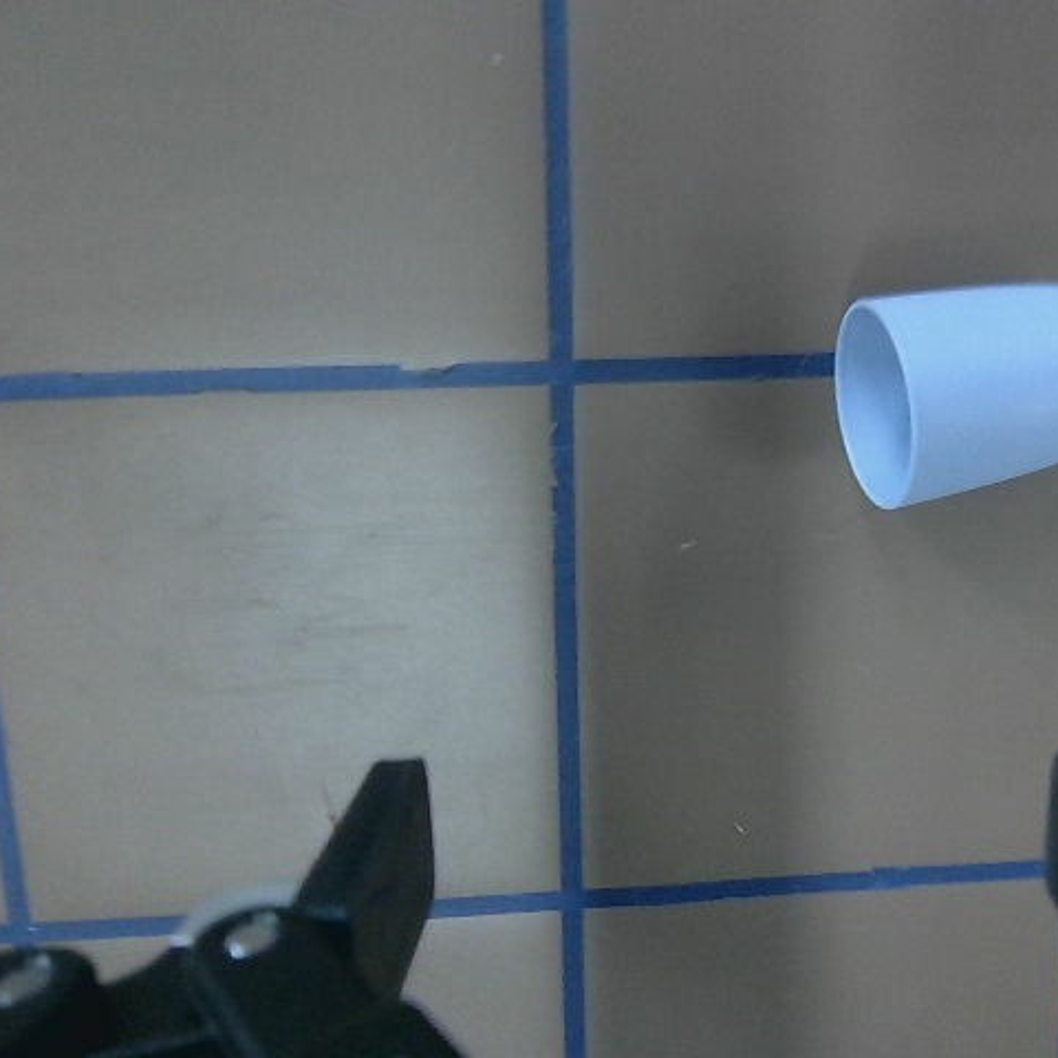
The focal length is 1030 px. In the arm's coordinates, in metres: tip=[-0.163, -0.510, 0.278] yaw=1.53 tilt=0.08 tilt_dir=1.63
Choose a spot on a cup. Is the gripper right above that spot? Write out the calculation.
Cup: at (970, 386)
Spot straight below the gripper: (655, 489)
Gap right in the picture ≈ 0.105 m
Gap up in the picture ≈ 0.044 m
Picture right, in the arm's axes = (cos(yaw), sin(yaw)) = (cos(1.53), sin(1.53)) = (0.041, 0.999)
Picture up, in the arm's axes = (-sin(yaw), cos(yaw)) = (-0.999, 0.041)
Move = gap right × picture right + gap up × picture up = 0.105 × (0.041, 0.999) + 0.044 × (-0.999, 0.041) = (-0.040, 0.107) m
Target = tip + move = (-0.163, -0.510) + (-0.040, 0.107) = (-0.203, -0.403) m
Length of the move = √((-0.040)² + 0.107²) = 0.114 m
Lined up (within 0.02 m)? 0.114 ≥ 0.02, so no
